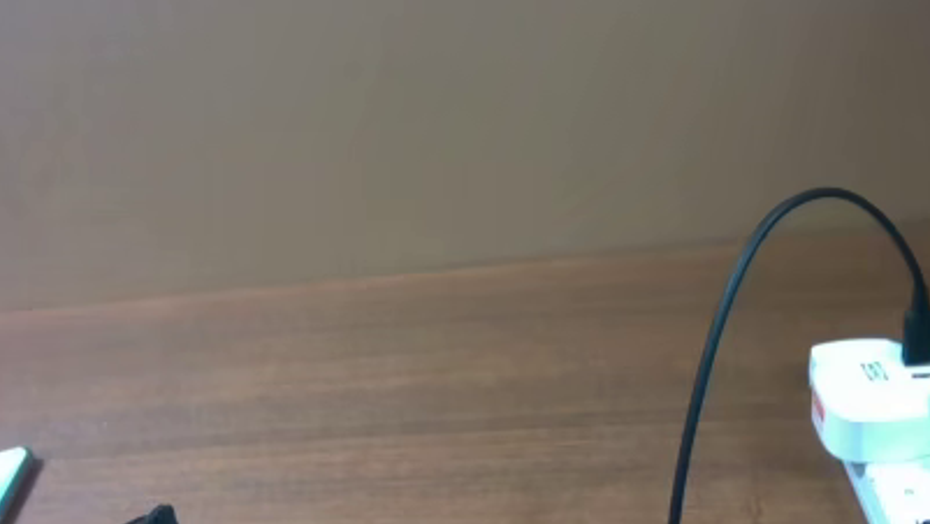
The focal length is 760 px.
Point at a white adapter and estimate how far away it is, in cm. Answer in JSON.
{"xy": [894, 411], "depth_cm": 32.3}
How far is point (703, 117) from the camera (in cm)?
59.0
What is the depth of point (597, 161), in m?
0.609
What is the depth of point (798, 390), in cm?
43.0
